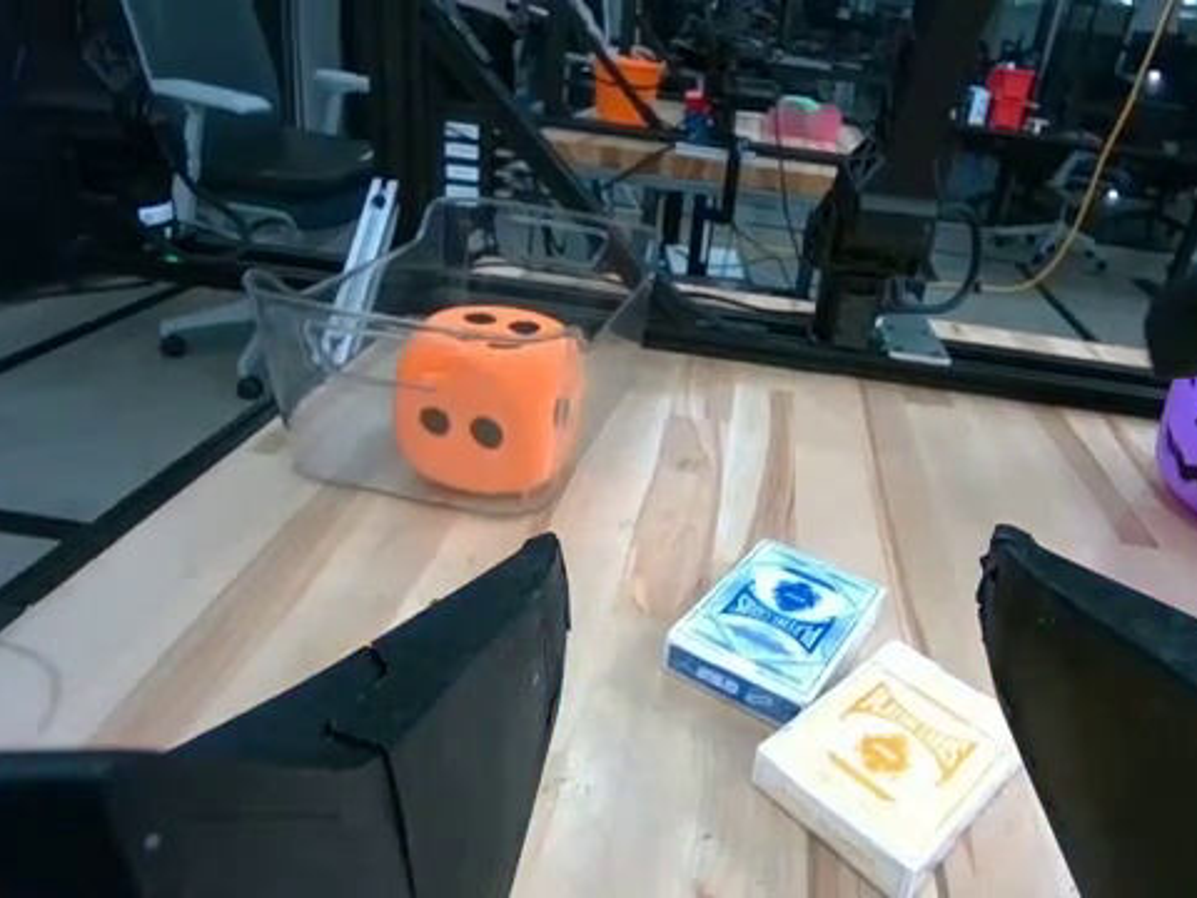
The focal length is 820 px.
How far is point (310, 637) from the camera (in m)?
0.334
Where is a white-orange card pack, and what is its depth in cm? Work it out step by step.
Position in the image: (884, 769)
Opposite edges: (822, 699), (969, 822)
Size in the image = √((969 − 822)² + (822 − 699)²) = 192 px
Actual size ≈ 6.6 cm
Depth = focal length × actual size / size in the image = 820 × 6.6 / 192 = 28.2 cm
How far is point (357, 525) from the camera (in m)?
0.407
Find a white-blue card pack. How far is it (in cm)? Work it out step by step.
Position in the image: (761, 644)
Opposite edges: (707, 595), (843, 663)
Size in the image = √((843 − 707)² + (663 − 595)²) = 152 px
Actual size ≈ 6.6 cm
Depth = focal length × actual size / size in the image = 820 × 6.6 / 152 = 35.6 cm
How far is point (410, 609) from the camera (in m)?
0.357
